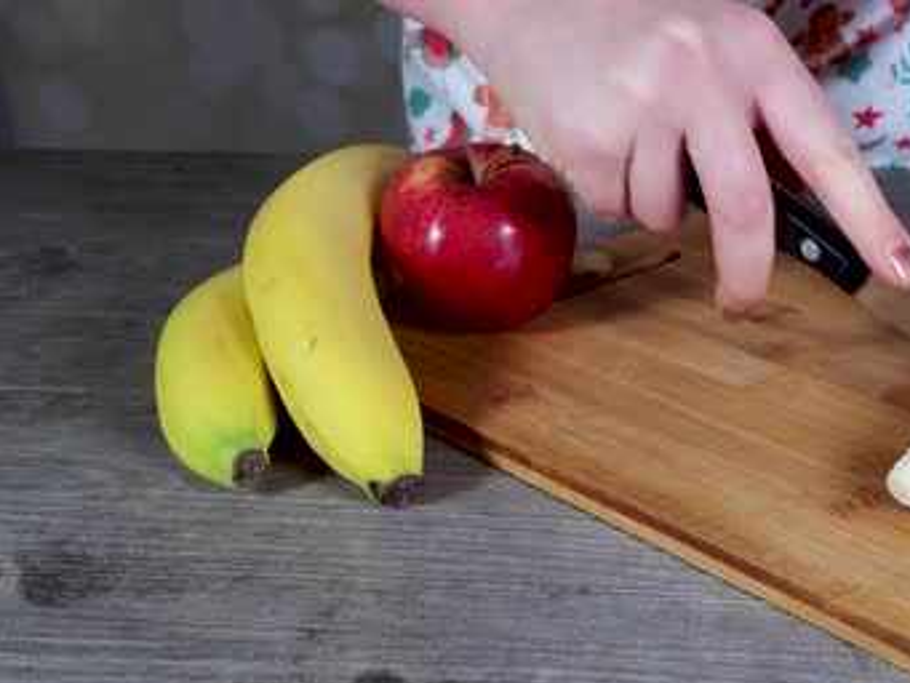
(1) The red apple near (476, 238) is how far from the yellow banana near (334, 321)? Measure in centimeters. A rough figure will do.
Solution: 10
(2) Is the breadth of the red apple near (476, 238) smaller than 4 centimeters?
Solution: no
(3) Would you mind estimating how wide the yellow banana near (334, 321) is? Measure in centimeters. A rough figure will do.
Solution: 4
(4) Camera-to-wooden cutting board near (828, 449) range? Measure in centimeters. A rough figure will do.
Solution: 79
